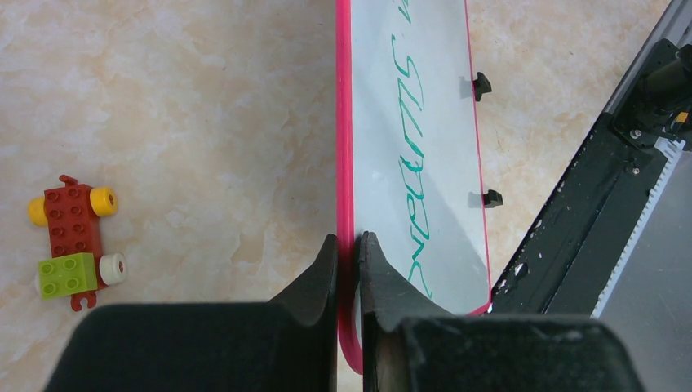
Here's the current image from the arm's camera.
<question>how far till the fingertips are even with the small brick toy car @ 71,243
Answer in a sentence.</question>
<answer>Counting only the direction the gripper points, the small brick toy car @ 71,243 is ahead of the jaw tips by 8.2 centimeters.</answer>
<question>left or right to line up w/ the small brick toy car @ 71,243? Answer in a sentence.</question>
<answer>To grasp the small brick toy car @ 71,243, the jaws have to slide left.</answer>
